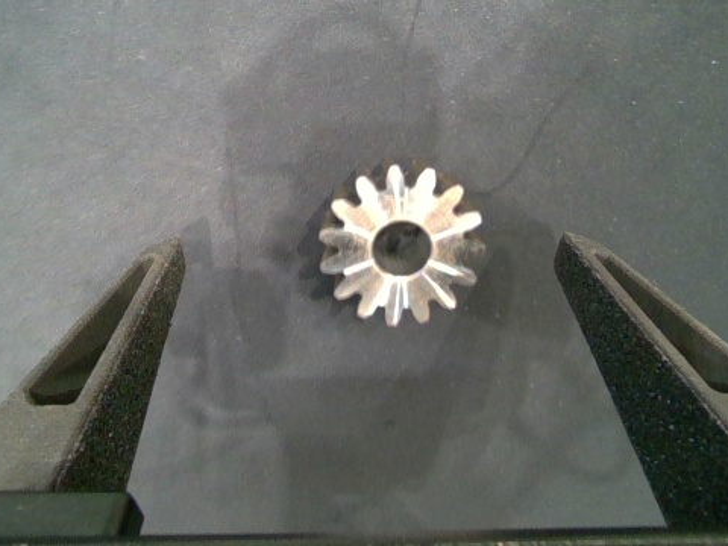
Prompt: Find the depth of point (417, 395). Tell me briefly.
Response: About 168 mm.

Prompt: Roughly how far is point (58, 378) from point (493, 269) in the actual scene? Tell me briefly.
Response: Around 118 mm.

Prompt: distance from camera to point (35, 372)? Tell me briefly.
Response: I'd say 78 mm.

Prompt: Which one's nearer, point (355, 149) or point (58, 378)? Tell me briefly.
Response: Point (58, 378) sits closer.

